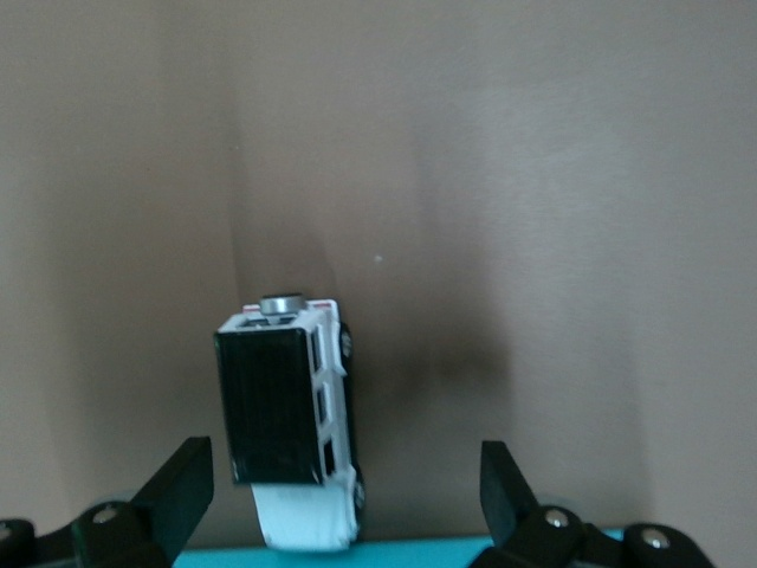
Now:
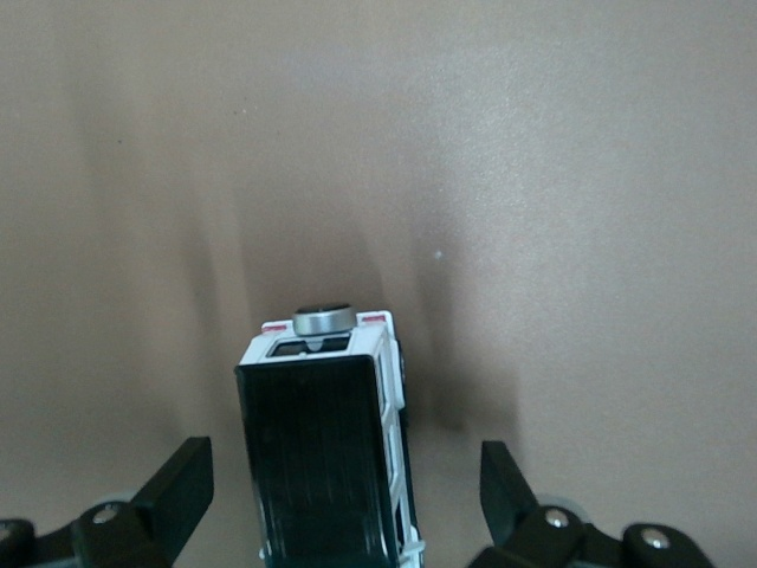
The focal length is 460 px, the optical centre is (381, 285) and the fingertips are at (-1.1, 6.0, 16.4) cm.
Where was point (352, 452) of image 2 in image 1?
[290, 399]
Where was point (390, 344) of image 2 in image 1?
[332, 324]
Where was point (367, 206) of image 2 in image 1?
[326, 221]
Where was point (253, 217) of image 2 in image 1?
[242, 227]
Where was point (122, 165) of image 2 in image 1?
[148, 186]
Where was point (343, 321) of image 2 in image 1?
[294, 305]
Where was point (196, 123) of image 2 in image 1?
[202, 156]
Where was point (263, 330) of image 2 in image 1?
[243, 311]
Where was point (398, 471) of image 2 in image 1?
[331, 416]
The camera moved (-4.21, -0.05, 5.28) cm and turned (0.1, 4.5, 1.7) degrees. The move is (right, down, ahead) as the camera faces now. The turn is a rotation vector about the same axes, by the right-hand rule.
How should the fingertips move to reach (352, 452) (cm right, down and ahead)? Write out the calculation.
In image 1: (290, 399)
Lens distortion: small
With the camera's turn undone = (290, 399) rotated by (-0.1, -4.5, -1.7) degrees = (255, 405)
Parallax in x = 255 − 352 = -97 px
Pixels from centre = 255 − 381 = -126 px
Depth = (focal length × move right − pixels from centre × move ahead) ÷ parallax = (460 × (-4.21) − (-126) × 5.28) ÷ (-97) = (-1936.6 − (-665.28)) ÷ (-97) = -1271.32 ÷ (-97) = 13.1 cm
Right of the camera = (x − centre x) × depth ÷ focal length = (352 − 381) × 13.1 ÷ 460 = -0.8 cm
Down from the camera = (y − centre y) × depth ÷ focal length = (452 − 285) × 13.1 ÷ 460 = 4.8 cm
From the fingertips = (right, down, depth) − fingertips = (-0.8, 4.8, 13.1) − (-1.1, 6.0, 16.4) = (0.3, -1.2, -3.3) cm
Between the fingers? maybe
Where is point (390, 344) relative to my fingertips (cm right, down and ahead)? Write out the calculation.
In image 1: (332, 324)
Lens distortion: small
With the camera's turn undone = (332, 324) rotated by (-0.1, -4.5, -1.7) degrees = (296, 327)
Parallax in x = 296 − 390 = -94 px
Pixels from centre = 296 − 381 = -85 px
Depth = (focal length × move right − pixels from centre × move ahead) ÷ parallax = (460 × (-4.21) − (-85) × 5.28) ÷ (-94) = (-1936.6 − (-448.8)) ÷ (-94) = -1487.8 ÷ (-94) = 15.8 cm
Right of the camera = (x − centre x) × depth ÷ focal length = (390 − 381) × 15.8 ÷ 460 = 0.3 cm
Down from the camera = (y − centre y) × depth ÷ focal length = (344 − 285) × 15.8 ÷ 460 = 2.0 cm
From the fingertips = (right, down, depth) − fingertips = (0.3, 2.0, 15.8) − (-1.1, 6.0, 16.4) = (1.4, -4.0, -0.6) cm
Between the fingers? no
